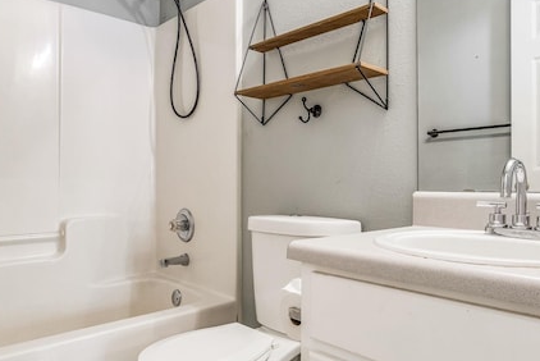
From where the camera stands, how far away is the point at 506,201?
1.12 m

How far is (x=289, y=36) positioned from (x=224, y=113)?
535 mm

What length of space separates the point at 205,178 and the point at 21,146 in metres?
0.89

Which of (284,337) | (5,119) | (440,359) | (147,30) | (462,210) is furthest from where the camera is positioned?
(147,30)

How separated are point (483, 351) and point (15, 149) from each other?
6.81 feet

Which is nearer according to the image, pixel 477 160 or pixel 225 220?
pixel 477 160

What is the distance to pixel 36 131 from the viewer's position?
6.61 ft

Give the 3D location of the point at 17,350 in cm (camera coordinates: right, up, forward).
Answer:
(-83, -56, 132)

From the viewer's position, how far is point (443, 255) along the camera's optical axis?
747 millimetres

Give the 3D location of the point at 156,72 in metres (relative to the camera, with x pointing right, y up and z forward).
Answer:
(-0.68, 0.64, 2.45)

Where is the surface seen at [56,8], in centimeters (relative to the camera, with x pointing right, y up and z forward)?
(-108, 87, 208)

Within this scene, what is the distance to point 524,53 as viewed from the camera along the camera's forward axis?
1.14 m

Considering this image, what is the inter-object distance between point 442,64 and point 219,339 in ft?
3.70

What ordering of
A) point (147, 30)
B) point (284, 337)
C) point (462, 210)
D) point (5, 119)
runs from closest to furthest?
1. point (462, 210)
2. point (284, 337)
3. point (5, 119)
4. point (147, 30)

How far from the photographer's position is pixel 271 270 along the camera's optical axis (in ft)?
4.92

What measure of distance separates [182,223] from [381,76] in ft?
4.11

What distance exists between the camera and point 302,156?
169 centimetres

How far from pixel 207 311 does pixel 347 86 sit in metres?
1.11

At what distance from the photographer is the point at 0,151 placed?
191 centimetres

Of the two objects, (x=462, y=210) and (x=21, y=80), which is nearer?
(x=462, y=210)

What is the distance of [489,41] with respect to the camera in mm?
1210

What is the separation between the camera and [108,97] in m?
2.27

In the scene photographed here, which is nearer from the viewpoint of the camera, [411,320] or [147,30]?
[411,320]
